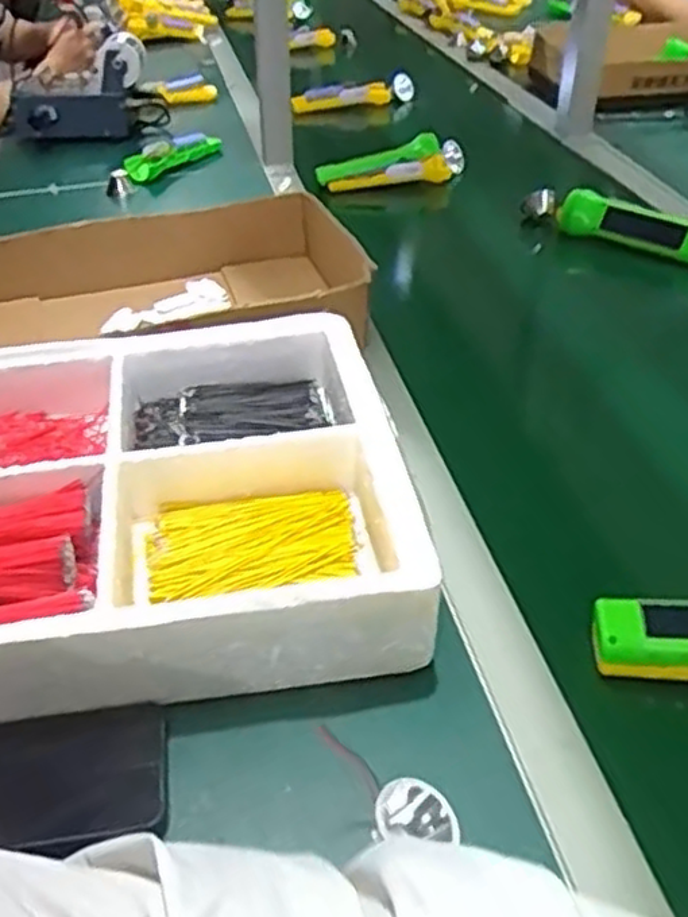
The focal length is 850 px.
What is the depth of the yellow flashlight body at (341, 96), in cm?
143.7
